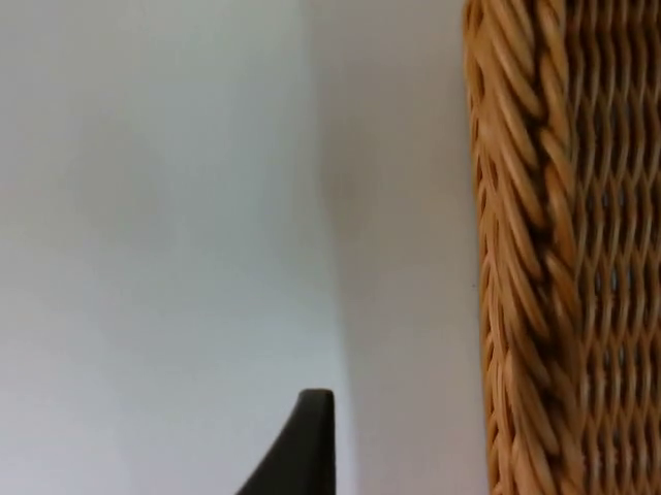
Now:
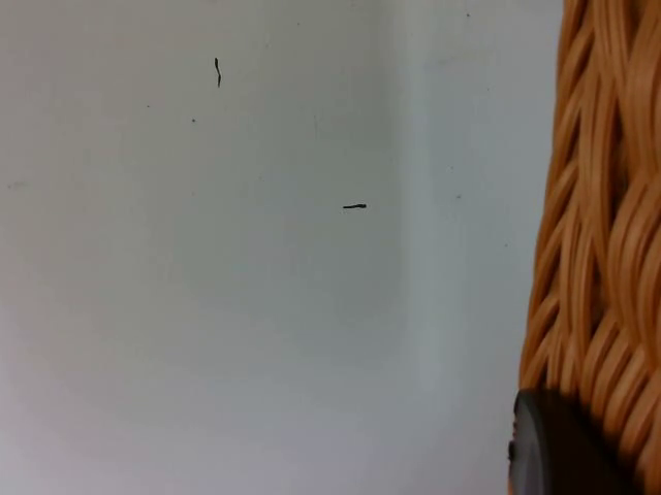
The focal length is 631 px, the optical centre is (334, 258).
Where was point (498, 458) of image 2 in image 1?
out of view
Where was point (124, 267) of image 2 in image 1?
out of view
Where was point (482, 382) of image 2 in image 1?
out of view
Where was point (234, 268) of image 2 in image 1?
out of view
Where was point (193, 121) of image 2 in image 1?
out of view
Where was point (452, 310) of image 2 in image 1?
out of view
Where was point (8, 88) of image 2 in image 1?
out of view
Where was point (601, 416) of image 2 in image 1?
moved
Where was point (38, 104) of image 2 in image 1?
out of view
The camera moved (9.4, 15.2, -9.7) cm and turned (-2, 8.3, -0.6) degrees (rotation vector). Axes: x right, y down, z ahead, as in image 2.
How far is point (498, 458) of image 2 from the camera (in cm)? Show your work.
Match in image 1: out of view, so can't triangulate
Estimated depth ≈ 42.6 cm
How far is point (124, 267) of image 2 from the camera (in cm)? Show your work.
Match in image 1: out of view, so can't triangulate
Estimated depth ≈ 32.1 cm
